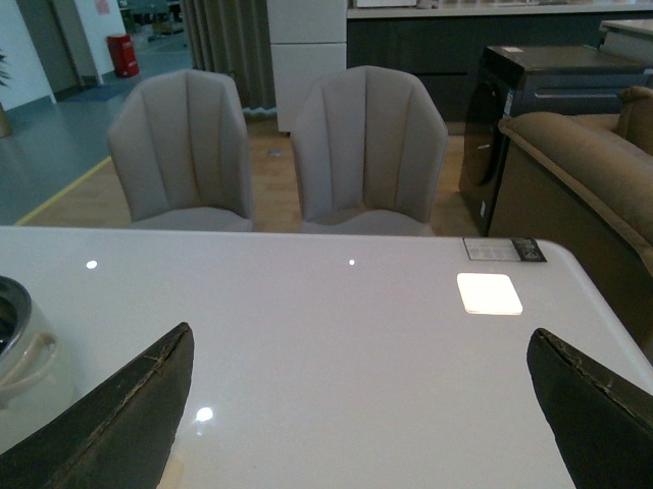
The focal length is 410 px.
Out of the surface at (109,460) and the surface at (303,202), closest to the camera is the surface at (109,460).
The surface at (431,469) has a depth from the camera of 42.7 centimetres.
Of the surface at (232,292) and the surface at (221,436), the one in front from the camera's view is the surface at (221,436).
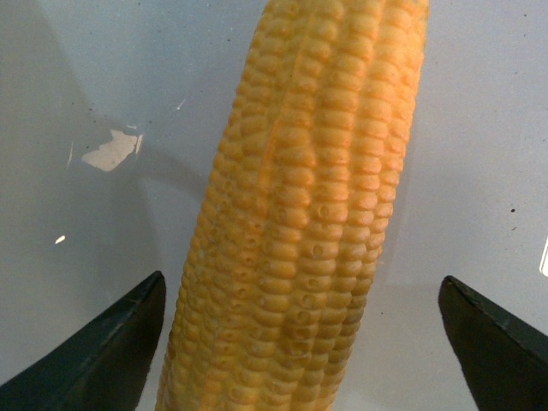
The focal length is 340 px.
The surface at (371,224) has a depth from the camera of 7.3 centimetres.
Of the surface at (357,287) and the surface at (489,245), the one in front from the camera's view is the surface at (357,287).
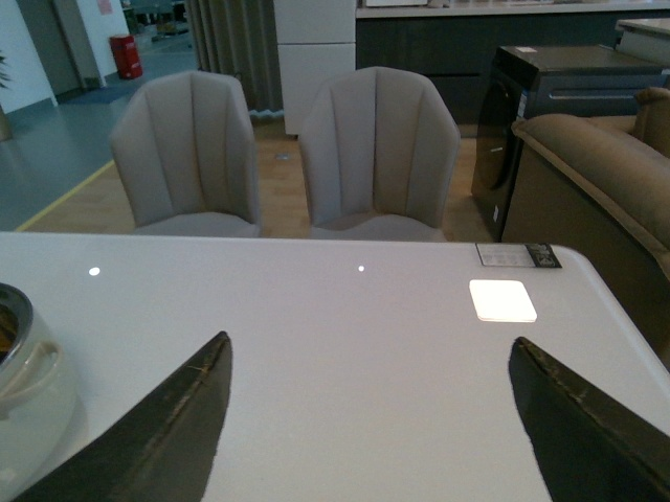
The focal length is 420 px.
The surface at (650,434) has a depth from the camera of 6.8 centimetres.
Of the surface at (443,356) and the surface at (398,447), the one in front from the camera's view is the surface at (398,447).
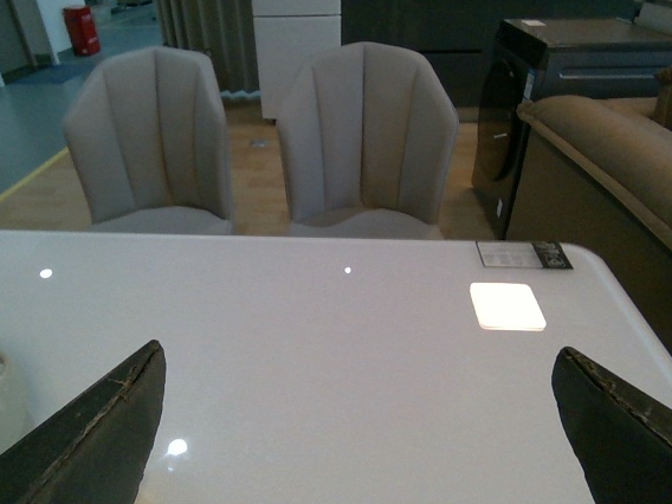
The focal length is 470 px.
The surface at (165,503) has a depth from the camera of 42.2 centimetres.
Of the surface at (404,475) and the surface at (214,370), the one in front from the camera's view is the surface at (404,475).
